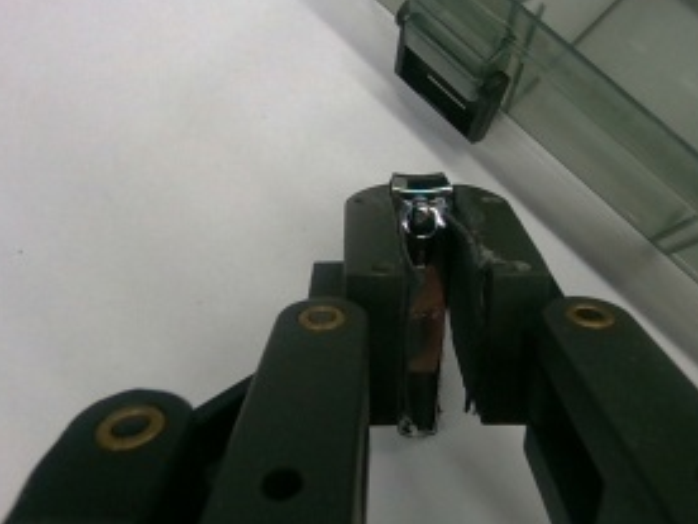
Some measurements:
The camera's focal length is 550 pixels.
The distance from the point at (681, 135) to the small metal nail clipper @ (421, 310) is 0.080 meters.
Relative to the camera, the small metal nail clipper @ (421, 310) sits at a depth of 0.096 meters.
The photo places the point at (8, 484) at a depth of 0.135 meters.
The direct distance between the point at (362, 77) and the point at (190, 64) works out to 0.046 meters.
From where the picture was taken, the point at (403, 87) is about 0.135 meters away.
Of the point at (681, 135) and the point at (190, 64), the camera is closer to the point at (681, 135).
